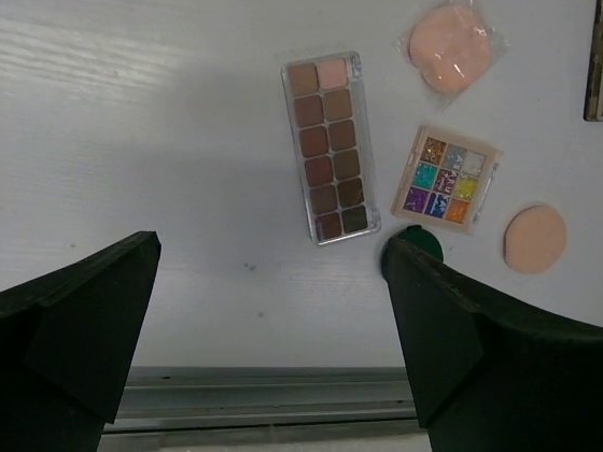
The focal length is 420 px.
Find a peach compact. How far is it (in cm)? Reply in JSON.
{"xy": [535, 238], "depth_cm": 35.7}
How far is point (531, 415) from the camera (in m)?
0.064
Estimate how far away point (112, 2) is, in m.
0.245
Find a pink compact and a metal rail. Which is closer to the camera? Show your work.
Pink compact: pixel (450, 46), depth ≈ 29.1 cm
Metal rail: pixel (265, 398), depth ≈ 34.3 cm
Depths: 29.1 < 34.3
Closer to the camera: pink compact
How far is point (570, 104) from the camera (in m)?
0.338
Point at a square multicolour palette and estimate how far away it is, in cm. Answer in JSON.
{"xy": [446, 175], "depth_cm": 32.4}
